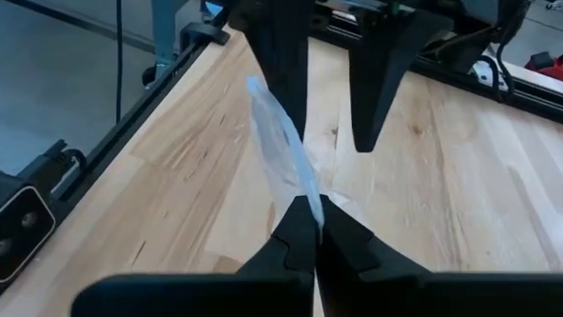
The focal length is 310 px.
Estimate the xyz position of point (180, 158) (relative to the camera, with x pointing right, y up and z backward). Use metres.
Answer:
(-0.089, 0.000, -0.271)

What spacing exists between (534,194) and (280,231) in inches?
16.08

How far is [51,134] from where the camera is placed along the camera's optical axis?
115.3cm

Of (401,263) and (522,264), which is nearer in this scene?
(401,263)

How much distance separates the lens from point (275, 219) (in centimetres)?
25.3

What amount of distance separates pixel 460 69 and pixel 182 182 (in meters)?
0.46

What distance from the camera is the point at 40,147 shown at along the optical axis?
110.7cm

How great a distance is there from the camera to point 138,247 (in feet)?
0.69

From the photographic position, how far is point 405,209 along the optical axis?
0.963ft

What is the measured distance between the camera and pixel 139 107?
0.30 meters

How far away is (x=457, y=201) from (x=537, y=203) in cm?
11.2

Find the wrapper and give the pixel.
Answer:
(282, 148)

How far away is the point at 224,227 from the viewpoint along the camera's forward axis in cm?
23.7

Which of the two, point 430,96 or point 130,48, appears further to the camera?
point 130,48

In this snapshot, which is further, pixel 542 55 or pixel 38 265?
pixel 542 55

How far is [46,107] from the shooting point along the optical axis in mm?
1232

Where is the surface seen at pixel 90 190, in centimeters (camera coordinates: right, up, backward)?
(-14.3, -2.4, -23.1)

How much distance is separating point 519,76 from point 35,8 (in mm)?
2170
